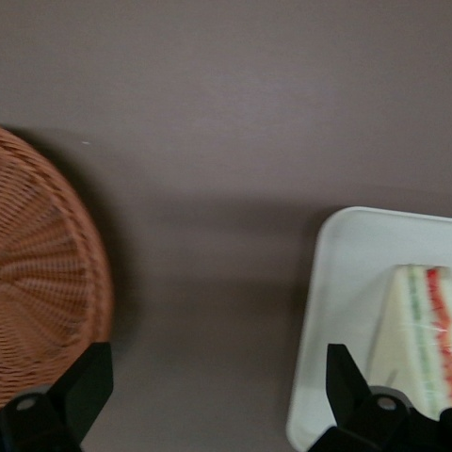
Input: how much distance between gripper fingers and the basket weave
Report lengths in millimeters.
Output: About 279 mm.
